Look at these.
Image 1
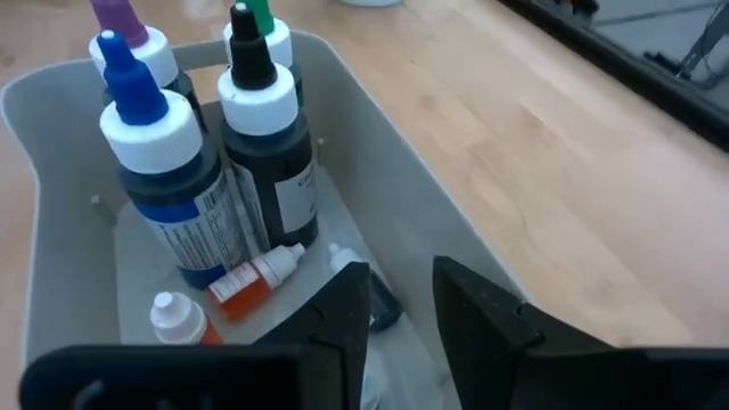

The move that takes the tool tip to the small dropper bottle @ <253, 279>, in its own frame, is 6.4 centimetres left, 3.7 centimetres down and 5.4 centimetres forward.
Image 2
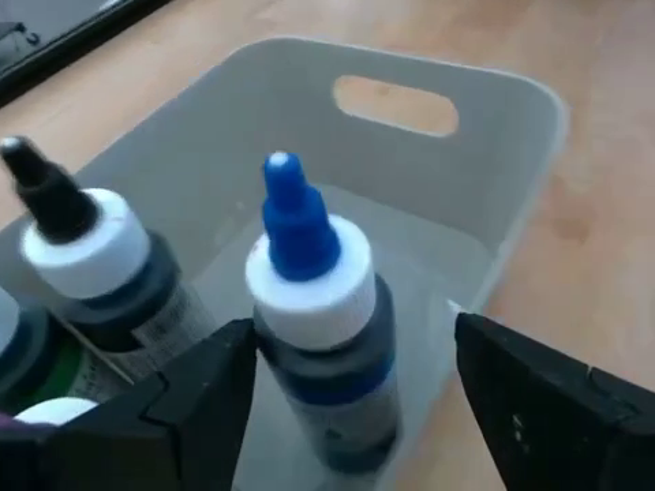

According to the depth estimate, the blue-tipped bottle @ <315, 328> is 8.4 centimetres from the camera.
